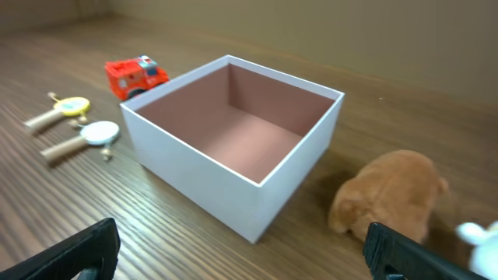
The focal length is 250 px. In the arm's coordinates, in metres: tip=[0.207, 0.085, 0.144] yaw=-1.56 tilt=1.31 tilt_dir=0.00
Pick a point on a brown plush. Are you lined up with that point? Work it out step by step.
Brown plush: at (390, 195)
Going straight down, the gripper lands: below the image
Error right in the image ≈ 0.125 m
Error up in the image ≈ 0.085 m
Image right, in the arm's axes = (cos(yaw), sin(yaw)) = (cos(-1.56), sin(-1.56)) = (0.011, -1.000)
Image up, in the arm's axes = (-sin(yaw), cos(yaw)) = (1.000, 0.011)
Move = error right * image right + error up * image up = 0.125 * (0.011, -1.000) + 0.085 * (1.000, 0.011) = (0.086, -0.124) m
Goal = tip + move = (0.207, 0.085) + (0.086, -0.124) = (0.293, -0.039) m
Distance to move = sqrt(0.086^2 + (-0.124)^2) = 0.151 m
Lined up (within 0.02 m)? 0.151 >= 0.02, so no
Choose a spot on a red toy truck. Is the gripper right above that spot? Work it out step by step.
Red toy truck: at (135, 74)
Going straight down, the gripper lands: below the image
Error right in the image ≈ -0.179 m
Error up in the image ≈ 0.327 m
Image right, in the arm's axes = (cos(yaw), sin(yaw)) = (cos(-1.56), sin(-1.56)) = (0.011, -1.000)
Image up, in the arm's axes = (-sin(yaw), cos(yaw)) = (1.000, 0.011)
Move = error right * image right + error up * image up = -0.179 * (0.011, -1.000) + 0.327 * (1.000, 0.011) = (0.325, 0.183) m
Goal = tip + move = (0.207, 0.085) + (0.325, 0.183) = (0.532, 0.268) m
Distance to move = sqrt(0.325^2 + 0.183^2) = 0.373 m
Lined up (within 0.02 m)? 0.373 >= 0.02, so no
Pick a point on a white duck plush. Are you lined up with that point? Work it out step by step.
White duck plush: at (481, 237)
Going straight down, the gripper lands: below the image
Error right in the image ≈ 0.224 m
Error up in the image ≈ 0.074 m
Image right, in the arm's axes = (cos(yaw), sin(yaw)) = (cos(-1.56), sin(-1.56)) = (0.011, -1.000)
Image up, in the arm's axes = (-sin(yaw), cos(yaw)) = (1.000, 0.011)
Move = error right * image right + error up * image up = 0.224 * (0.011, -1.000) + 0.074 * (1.000, 0.011) = (0.076, -0.223) m
Goal = tip + move = (0.207, 0.085) + (0.076, -0.223) = (0.283, -0.138) m
Distance to move = sqrt(0.076^2 + (-0.223)^2) = 0.236 m
Lined up (within 0.02 m)? 0.236 >= 0.02, so no
